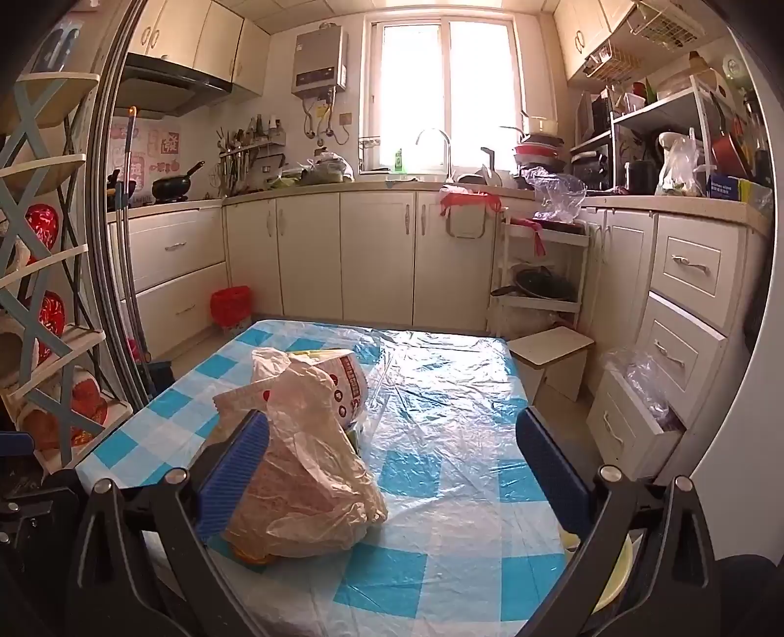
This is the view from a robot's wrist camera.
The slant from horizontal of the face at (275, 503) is 45 deg.
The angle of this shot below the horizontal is 20 deg.
